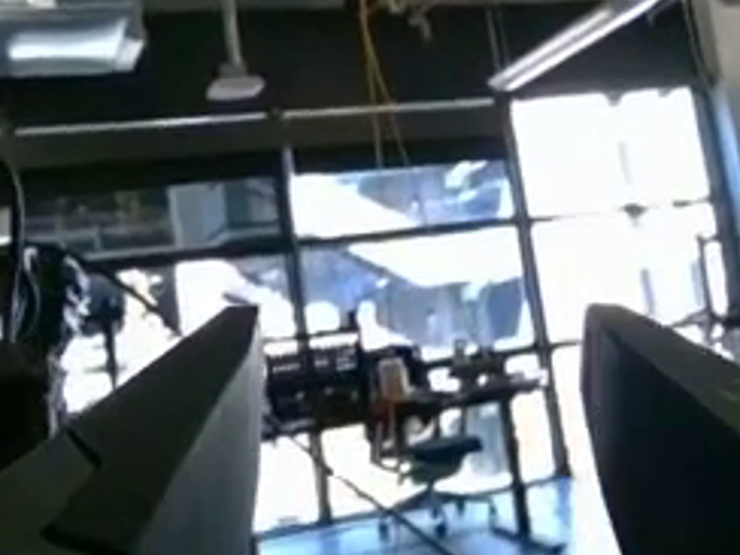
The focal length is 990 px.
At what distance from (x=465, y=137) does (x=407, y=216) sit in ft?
1.823

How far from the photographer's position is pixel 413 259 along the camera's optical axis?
5.218 metres

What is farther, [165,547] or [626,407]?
[626,407]

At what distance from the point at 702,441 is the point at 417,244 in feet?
16.925

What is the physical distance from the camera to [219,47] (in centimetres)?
516.2

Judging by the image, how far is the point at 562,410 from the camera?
5162 millimetres

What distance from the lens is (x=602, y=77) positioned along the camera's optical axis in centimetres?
553.3

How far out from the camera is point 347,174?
522.3cm

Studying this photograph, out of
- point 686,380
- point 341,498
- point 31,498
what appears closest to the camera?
point 31,498

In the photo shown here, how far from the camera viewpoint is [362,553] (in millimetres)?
4609

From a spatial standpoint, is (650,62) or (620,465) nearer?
(620,465)

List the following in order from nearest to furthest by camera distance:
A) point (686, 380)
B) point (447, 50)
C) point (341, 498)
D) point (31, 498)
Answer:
point (31, 498) < point (686, 380) < point (341, 498) < point (447, 50)

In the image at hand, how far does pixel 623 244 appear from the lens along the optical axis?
539.2 cm

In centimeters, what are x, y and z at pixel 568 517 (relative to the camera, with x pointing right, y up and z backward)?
(93.0, -111.3, -474.4)

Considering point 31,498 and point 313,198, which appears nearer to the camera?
point 31,498

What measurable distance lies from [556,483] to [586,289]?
102.3cm

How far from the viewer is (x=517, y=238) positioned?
17.447 feet

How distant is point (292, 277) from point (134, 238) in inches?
32.49

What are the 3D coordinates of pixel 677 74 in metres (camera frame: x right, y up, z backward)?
(1.771, 1.174, -5.617)

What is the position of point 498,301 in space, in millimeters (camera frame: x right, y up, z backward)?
(679, -119, -5263)

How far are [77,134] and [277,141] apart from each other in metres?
1.028

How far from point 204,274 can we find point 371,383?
100.9 centimetres

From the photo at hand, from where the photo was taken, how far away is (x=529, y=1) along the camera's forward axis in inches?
218.51
